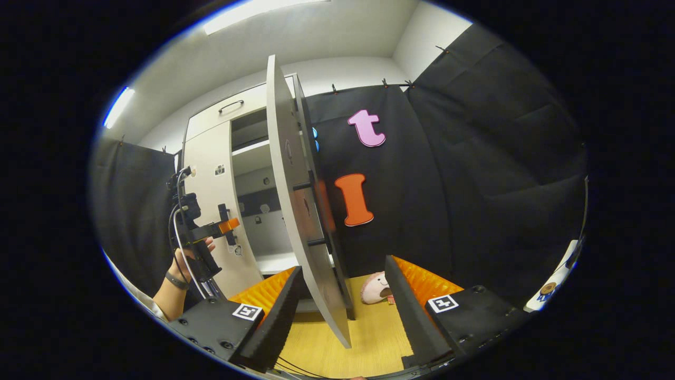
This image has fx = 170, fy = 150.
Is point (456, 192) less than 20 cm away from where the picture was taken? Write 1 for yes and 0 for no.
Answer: 0
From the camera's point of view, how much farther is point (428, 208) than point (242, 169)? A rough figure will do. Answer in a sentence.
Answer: Measured from the camera, point (428, 208) sits behind point (242, 169) by 13 cm.
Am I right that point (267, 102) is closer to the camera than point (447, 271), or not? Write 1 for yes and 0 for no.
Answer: 1
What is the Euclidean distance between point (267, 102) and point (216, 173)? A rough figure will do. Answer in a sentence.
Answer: The direct distance between point (267, 102) and point (216, 173) works out to 23 cm.
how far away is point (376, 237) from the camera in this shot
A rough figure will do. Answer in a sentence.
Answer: Seen from the camera, point (376, 237) lies at a depth of 52 cm.
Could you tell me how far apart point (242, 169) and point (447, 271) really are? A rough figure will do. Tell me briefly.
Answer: The Euclidean distance from point (242, 169) to point (447, 271) measures 79 cm.
